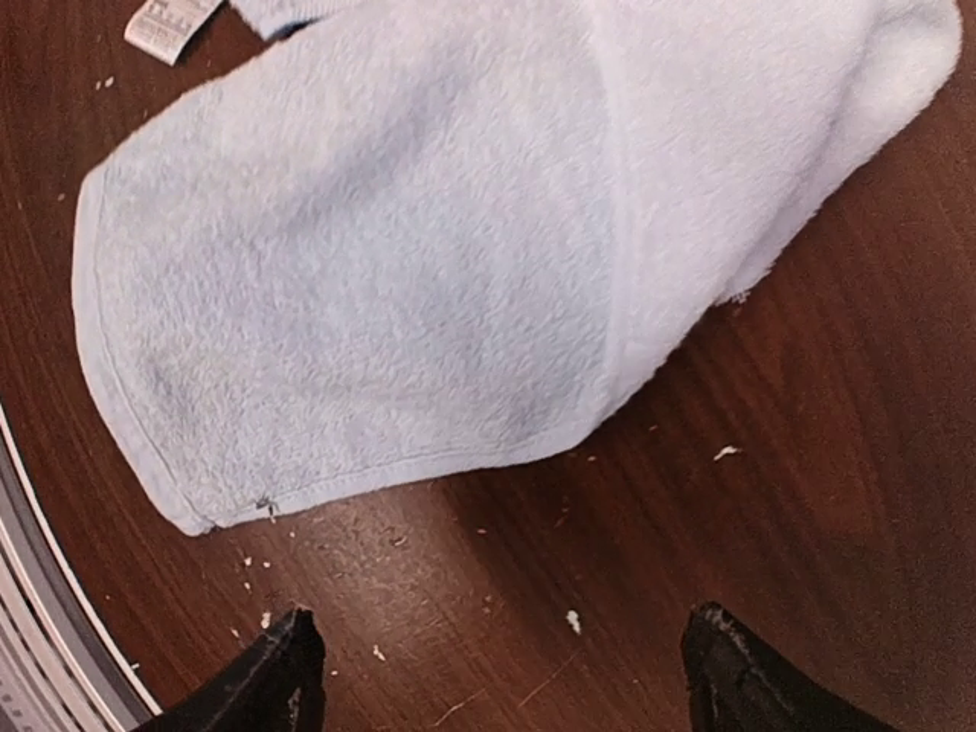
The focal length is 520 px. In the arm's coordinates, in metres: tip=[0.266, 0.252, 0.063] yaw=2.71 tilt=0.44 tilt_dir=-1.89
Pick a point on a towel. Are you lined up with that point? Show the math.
Towel: pixel (404, 250)
Where the gripper would land: (513, 552)
Offset right in the image: about -0.024 m
Offset up in the image: about 0.083 m
Image right, in the arm's axes = (cos(yaw), sin(yaw)) = (cos(2.71), sin(2.71)) = (-0.908, 0.418)
Image up, in the arm's axes = (-sin(yaw), cos(yaw)) = (-0.418, -0.908)
Move = offset right * image right + offset up * image up = -0.024 * (-0.908, 0.418) + 0.083 * (-0.418, -0.908) = (-0.013, -0.085) m
Target = tip + move = (0.266, 0.252) + (-0.013, -0.085) = (0.253, 0.167) m
Distance to move = sqrt((-0.013)^2 + (-0.085)^2) = 0.086 m
Lined up (within 0.02 m)? 0.086 >= 0.02, so no
